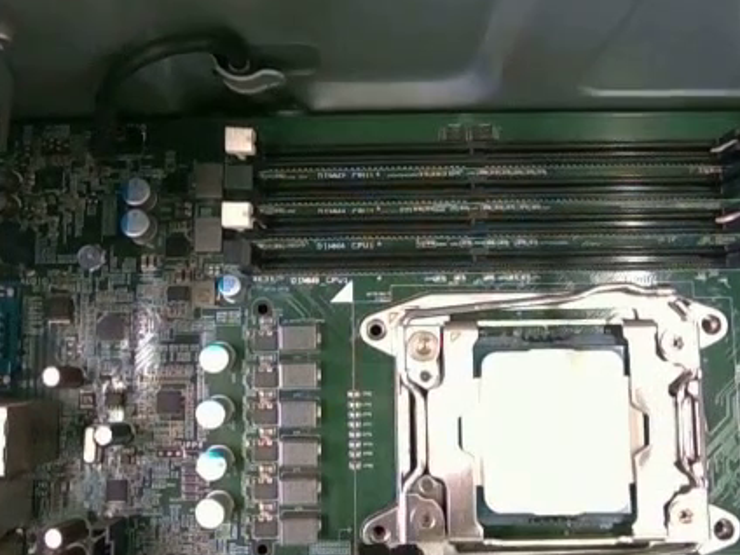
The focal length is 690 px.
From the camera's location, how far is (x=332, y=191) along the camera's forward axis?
19.6 centimetres

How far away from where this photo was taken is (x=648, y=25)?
15.7cm

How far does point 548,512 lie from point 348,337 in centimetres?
7.1

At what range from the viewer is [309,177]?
0.198 meters

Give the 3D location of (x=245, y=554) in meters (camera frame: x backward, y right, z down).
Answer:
(-0.187, -0.034, 0.076)

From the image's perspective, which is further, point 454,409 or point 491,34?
point 454,409

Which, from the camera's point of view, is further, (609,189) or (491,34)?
(609,189)

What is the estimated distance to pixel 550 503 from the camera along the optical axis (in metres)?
0.180

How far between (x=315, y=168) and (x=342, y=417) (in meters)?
0.071

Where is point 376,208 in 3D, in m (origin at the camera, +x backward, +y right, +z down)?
(-0.197, 0.002, -0.020)

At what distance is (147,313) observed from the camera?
7.69 inches

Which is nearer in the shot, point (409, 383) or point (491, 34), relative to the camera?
point (491, 34)

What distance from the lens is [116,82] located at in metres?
0.166

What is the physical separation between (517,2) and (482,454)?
0.367 ft

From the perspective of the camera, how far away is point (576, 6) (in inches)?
5.89

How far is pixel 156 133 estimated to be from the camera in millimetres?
202

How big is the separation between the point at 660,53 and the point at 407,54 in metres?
0.062

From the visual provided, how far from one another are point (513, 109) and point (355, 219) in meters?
0.058

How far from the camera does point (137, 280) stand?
196 mm

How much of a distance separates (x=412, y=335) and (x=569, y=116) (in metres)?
0.079

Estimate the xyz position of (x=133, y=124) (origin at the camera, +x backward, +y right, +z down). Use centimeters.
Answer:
(-20.2, -6.9, -4.5)
